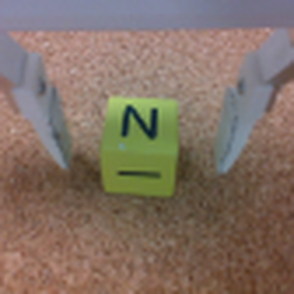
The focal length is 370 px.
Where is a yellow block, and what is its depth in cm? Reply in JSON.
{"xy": [138, 148], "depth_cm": 15.8}
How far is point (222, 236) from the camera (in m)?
0.17
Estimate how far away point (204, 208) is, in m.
0.18
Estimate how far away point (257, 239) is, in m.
0.17
